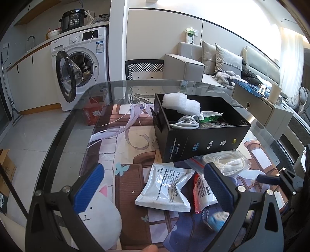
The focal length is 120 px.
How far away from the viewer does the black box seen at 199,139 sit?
The black box seen at 199,139 sits about 17.3 cm away.
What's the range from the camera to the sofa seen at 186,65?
Its depth is about 83.5 cm.
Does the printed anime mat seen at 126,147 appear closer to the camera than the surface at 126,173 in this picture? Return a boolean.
False
